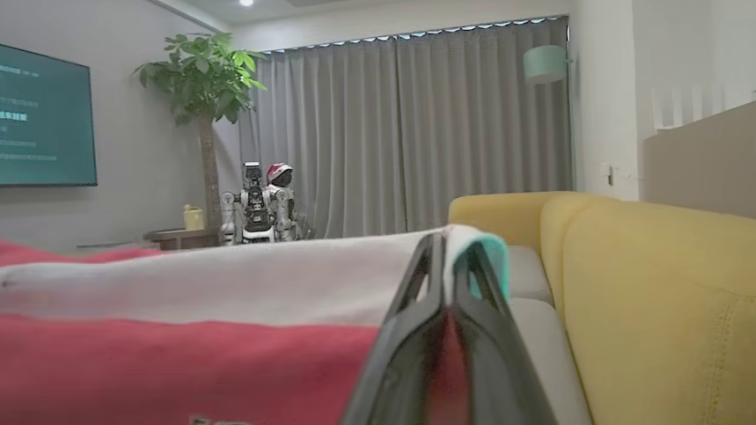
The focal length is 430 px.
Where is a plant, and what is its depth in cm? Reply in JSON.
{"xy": [206, 76], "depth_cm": 327.4}
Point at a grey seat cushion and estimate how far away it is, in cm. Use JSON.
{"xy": [531, 285], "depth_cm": 169.3}
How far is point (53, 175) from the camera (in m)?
2.343
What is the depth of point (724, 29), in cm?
150.3
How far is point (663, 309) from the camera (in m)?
0.505
